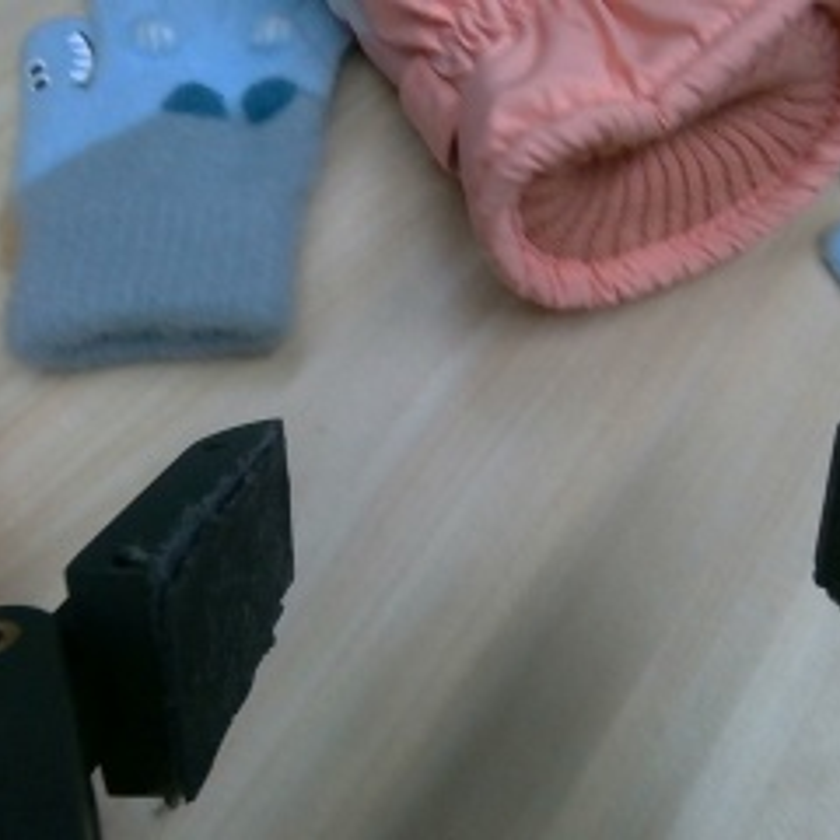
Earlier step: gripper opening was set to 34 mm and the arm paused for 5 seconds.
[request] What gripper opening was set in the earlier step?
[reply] The gripper opening was set to 34 mm.
[request] For a 20 mm opening, is the grey cuff at (159, 299) narrow enough? Reply YES or NO.
[reply] NO
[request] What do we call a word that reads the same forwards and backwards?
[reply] A word that reads the same both ways is called a palindrome.
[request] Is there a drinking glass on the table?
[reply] No, there is no drinking glass in view.
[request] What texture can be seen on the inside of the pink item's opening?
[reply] Ribbed lines
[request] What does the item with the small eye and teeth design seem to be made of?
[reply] It seems to be made of soft knitted fabric.
